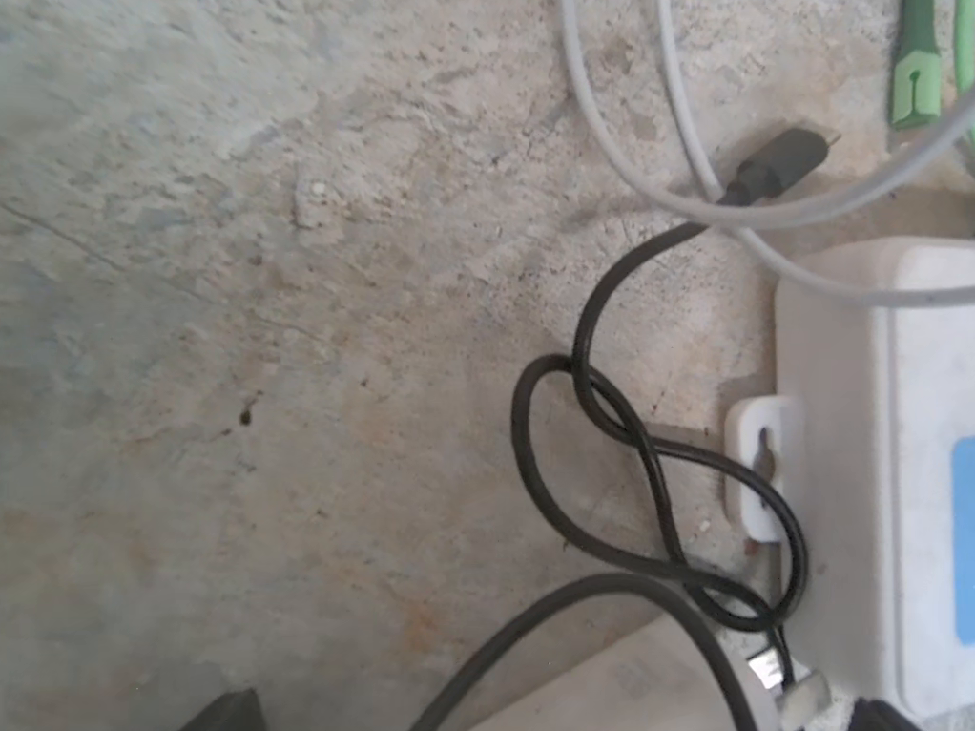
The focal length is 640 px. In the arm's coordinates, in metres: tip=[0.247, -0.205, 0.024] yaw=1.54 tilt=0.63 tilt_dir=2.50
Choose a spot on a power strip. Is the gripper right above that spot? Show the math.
Power strip: pixel (850, 363)
Where the gripper would land: (507, 671)
Gap right in the picture ≈ 0.055 m
Gap up in the picture ≈ 0.050 m
Picture right, in the arm's axes = (cos(yaw), sin(yaw)) = (cos(1.54), sin(1.54)) = (0.031, 1.000)
Picture up, in the arm's axes = (-sin(yaw), cos(yaw)) = (-1.000, 0.031)
Move = gap right × picture right + gap up × picture up = 0.055 × (0.031, 1.000) + 0.050 × (-1.000, 0.031) = (-0.048, 0.057) m
Goal = tip + move = (0.247, -0.205) + (-0.048, 0.057) = (0.199, -0.148) m
Distance to move = √((-0.048)² + 0.057²) = 0.075 m
Lined up (within 0.02 m)? 0.075 ≥ 0.02, so no
